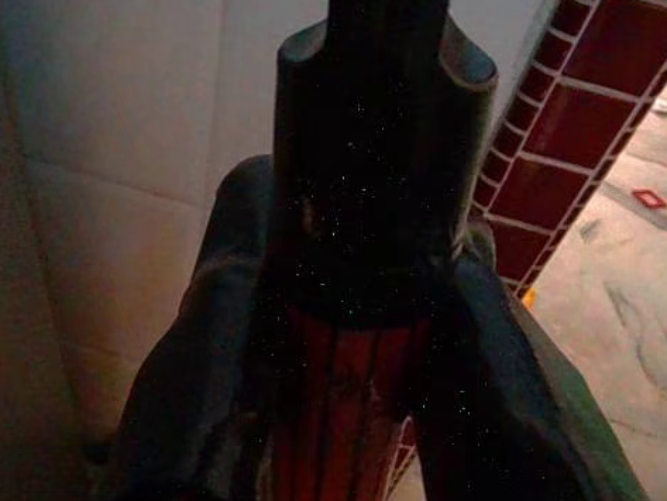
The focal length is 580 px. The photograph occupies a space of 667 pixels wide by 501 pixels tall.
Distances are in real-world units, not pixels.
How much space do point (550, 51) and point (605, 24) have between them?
0.028 m

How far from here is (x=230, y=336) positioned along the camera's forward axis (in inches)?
2.50

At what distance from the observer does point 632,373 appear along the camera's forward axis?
107.0cm

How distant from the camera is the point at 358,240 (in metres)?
0.065

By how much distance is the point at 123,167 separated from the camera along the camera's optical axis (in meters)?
0.400

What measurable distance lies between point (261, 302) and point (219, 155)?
1.077ft

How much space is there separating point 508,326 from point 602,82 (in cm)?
29.5

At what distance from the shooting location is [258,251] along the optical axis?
0.244ft

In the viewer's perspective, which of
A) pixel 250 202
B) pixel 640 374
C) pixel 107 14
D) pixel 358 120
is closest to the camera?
pixel 358 120

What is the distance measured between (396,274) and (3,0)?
1.206 ft

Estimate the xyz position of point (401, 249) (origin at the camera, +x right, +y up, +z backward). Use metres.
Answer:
(0.008, 0.000, -0.066)

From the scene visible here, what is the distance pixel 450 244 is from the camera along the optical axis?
0.069 m

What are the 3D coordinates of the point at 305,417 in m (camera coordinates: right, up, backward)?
(-0.004, -0.023, -0.080)

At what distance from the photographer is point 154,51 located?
33.5 cm

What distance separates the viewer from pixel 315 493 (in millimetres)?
91

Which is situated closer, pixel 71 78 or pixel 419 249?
pixel 419 249

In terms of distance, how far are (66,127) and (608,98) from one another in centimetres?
34.2

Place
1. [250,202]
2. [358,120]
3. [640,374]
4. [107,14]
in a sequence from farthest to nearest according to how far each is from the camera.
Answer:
[640,374] → [107,14] → [250,202] → [358,120]

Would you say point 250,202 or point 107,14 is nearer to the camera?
point 250,202

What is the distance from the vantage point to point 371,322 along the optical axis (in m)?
0.070

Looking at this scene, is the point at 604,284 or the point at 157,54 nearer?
the point at 157,54

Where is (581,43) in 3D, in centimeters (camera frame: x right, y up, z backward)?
(13.0, 10.9, -30.4)

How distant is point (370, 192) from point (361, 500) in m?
0.055
